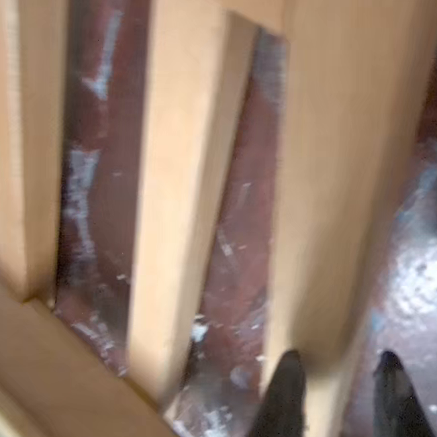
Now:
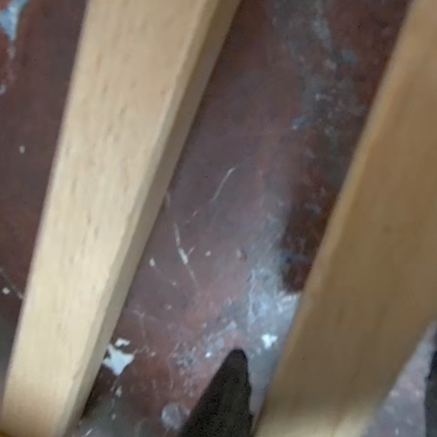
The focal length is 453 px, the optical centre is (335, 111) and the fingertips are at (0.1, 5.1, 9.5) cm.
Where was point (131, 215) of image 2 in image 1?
[188, 226]
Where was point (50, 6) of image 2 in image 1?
[123, 77]
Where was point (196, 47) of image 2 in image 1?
[210, 119]
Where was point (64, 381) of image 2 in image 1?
[162, 348]
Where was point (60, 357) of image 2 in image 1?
[159, 331]
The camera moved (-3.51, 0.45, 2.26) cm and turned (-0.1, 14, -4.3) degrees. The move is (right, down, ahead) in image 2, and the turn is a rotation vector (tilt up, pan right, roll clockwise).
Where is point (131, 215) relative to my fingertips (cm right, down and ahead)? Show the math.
Same point in image 1: (188, 226)
Lens distortion: small
With the camera's turn undone = (188, 226) rotated by (0.1, -14, 4.3) degrees = (43, 222)
Shift in x = 43 − 131 = -88 px
Pixels from centre = 43 − 335 = -292 px
Depth = (focal length × move right − pixels from centre × move ahead) ÷ shift = (453 × (-3.51) − (-292) × 2.26) ÷ (-88) = (-1590.03 − (-659.92)) ÷ (-88) = -930.11 ÷ (-88) = 10.6 cm
Right of the camera = (x − centre x) × depth ÷ focal length = (131 − 335) × 10.6 ÷ 453 = -4.8 cm
Down from the camera = (y − centre y) × depth ÷ focal length = (215 − 111) × 10.6 ÷ 453 = 2.4 cm
From the fingertips = (right, down, depth) − fingertips = (-4.8, 2.4, 10.6) − (0.1, 5.1, 9.5) = (-4.9, -2.7, 1.1) cm
Is that point where the fingertips would close? no
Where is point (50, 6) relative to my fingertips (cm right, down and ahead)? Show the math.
Same point in image 1: (123, 77)
Lens distortion: small
With the camera's turn undone = (123, 77) rotated by (0.1, -14, 4.3) degrees = (-29, 47)
Shift in x = -29 − 50 = -79 px
Pixels from centre = -29 − 335 = -364 px
Depth = (focal length × move right − pixels from centre × move ahead) ÷ shift = (453 × (-3.51) − (-364) × 2.26) ÷ (-79) = (-1590.03 − (-822.64)) ÷ (-79) = -767.39 ÷ (-79) = 9.7 cm
Right of the camera ≈ -6.1 cm
Down from the camera ≈ -2.1 cm
From the fingertips = (right, down, depth) − fingertips = (-6.1, -2.1, 9.7) − (0.1, 5.1, 9.5) = (-6.2, -7.2, 0.2) cm
Is that point where the fingertips would close? no
